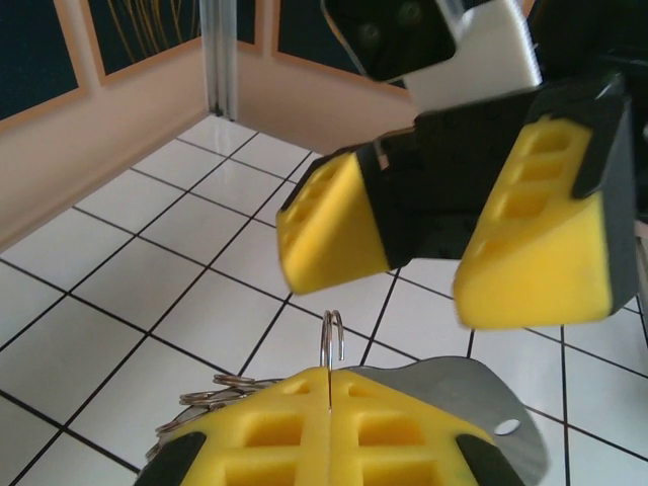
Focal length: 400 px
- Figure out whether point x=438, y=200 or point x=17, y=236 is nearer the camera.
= point x=438, y=200
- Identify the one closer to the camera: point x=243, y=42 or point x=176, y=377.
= point x=176, y=377
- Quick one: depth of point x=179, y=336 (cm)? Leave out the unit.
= 39.1
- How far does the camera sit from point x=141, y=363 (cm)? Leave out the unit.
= 36.7
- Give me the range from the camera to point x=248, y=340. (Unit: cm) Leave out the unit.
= 39.9
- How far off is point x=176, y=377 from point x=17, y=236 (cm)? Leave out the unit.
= 26.6
